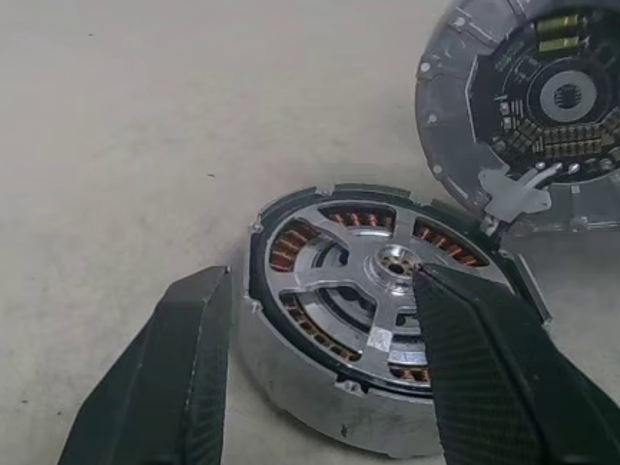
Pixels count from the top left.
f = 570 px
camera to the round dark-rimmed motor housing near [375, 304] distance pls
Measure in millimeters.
I'd estimate 146 millimeters.
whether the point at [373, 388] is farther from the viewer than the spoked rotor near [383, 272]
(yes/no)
no
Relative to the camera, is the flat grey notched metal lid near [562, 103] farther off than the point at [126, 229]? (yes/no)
no
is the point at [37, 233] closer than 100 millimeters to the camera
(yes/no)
no
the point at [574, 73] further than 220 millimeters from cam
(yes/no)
no
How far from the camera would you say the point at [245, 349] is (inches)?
I'd estimate 6 inches.
